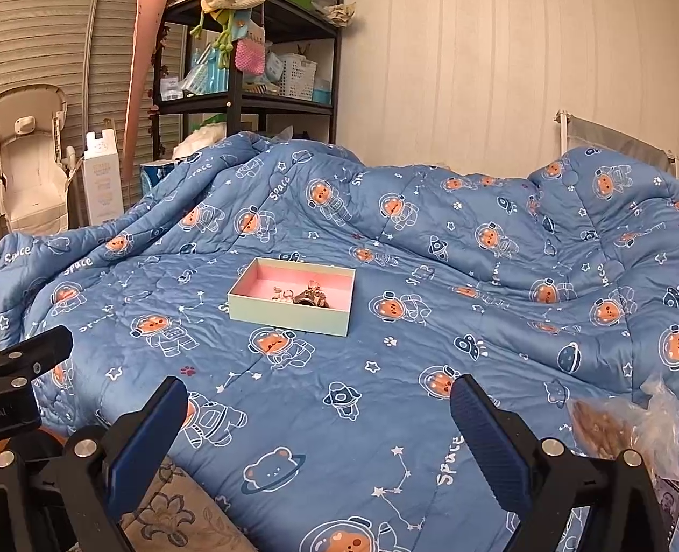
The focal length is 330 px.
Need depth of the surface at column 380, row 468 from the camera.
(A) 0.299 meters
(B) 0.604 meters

(A)

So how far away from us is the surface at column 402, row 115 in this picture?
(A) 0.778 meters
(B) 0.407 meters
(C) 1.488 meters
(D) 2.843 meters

(C)

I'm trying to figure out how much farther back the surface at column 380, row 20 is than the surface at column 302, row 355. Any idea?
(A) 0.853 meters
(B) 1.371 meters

(A)

